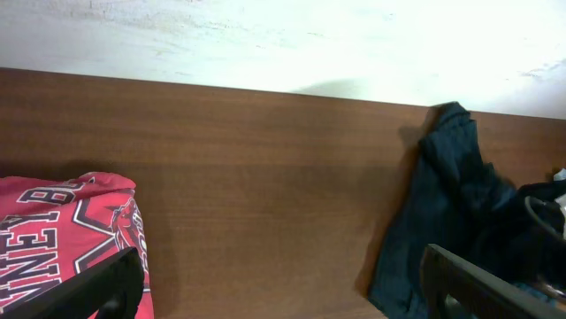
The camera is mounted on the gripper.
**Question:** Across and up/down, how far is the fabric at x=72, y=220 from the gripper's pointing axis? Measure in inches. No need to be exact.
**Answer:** left: 9 in / down: 5 in

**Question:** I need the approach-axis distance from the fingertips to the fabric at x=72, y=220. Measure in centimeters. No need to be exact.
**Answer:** 18 cm

